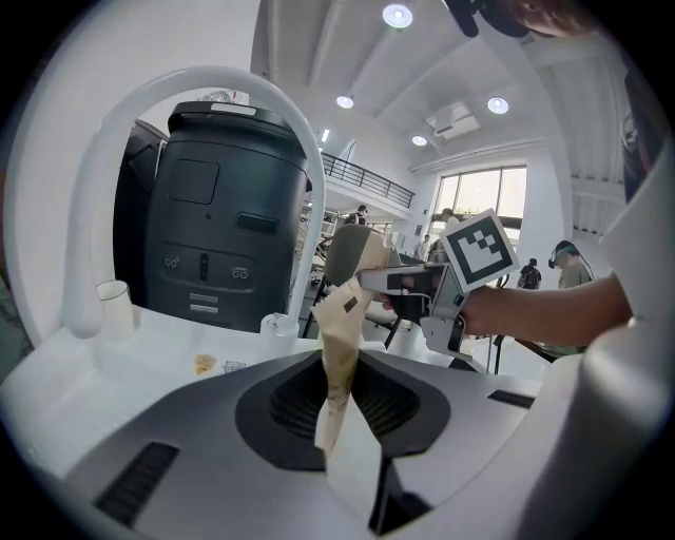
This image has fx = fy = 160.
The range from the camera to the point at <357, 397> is 9.0 cm.
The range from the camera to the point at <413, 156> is 527.9 cm.
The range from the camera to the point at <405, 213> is 613.8 cm.
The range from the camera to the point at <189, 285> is 39.8 cm.
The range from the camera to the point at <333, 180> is 521.9 cm.
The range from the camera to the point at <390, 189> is 569.4 cm.
